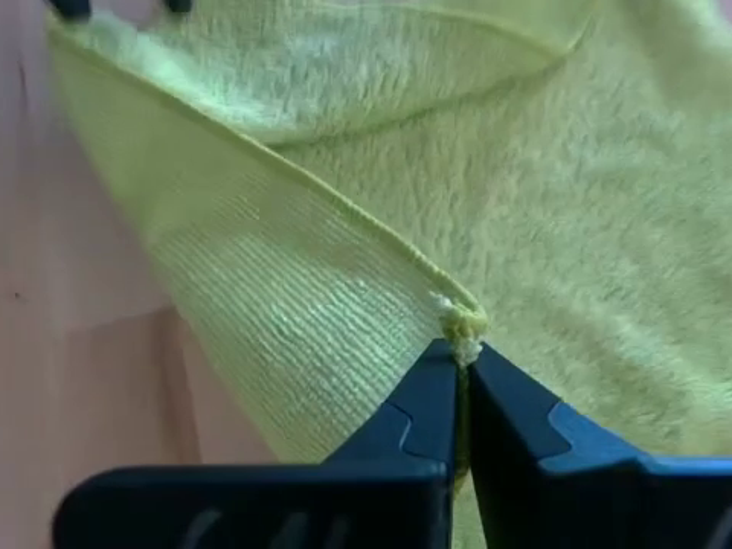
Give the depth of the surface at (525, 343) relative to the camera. 17.7 cm or so.
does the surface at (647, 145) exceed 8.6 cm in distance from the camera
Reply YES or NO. YES.
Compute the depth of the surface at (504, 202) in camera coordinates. 18.7 cm or so.
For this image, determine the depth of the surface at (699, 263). About 18.2 cm.
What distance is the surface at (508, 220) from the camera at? Its depth is about 18.6 cm.
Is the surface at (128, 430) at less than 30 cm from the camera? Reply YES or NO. YES.
